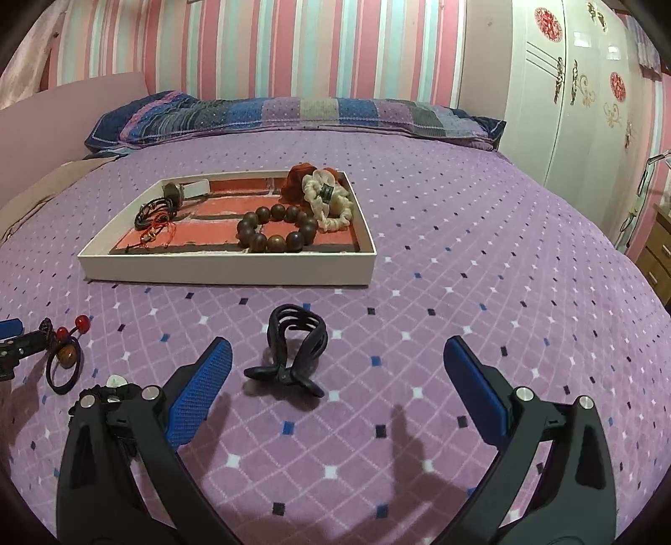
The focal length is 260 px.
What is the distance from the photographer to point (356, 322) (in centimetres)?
19.9

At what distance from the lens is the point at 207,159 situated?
1.924 ft

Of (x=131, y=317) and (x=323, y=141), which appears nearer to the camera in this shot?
(x=131, y=317)

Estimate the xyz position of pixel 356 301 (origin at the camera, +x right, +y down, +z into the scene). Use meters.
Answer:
(0.018, 0.030, 0.219)

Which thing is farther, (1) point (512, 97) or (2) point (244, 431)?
(1) point (512, 97)

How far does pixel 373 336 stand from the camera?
18.8cm

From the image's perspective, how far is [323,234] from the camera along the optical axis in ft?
0.996

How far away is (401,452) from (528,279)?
0.827 feet

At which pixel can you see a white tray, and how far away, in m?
[227,271], 0.211 m

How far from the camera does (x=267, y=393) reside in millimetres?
144

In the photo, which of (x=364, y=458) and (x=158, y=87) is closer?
(x=364, y=458)

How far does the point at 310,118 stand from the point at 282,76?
75.6 centimetres

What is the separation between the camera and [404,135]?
0.989 m

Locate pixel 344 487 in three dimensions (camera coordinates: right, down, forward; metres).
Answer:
(0.005, 0.115, 0.099)

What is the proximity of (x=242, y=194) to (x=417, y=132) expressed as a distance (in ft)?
3.016

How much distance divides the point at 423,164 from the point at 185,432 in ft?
2.217

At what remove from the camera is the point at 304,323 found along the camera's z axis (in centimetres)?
16.0

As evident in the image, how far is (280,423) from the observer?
12.9 centimetres
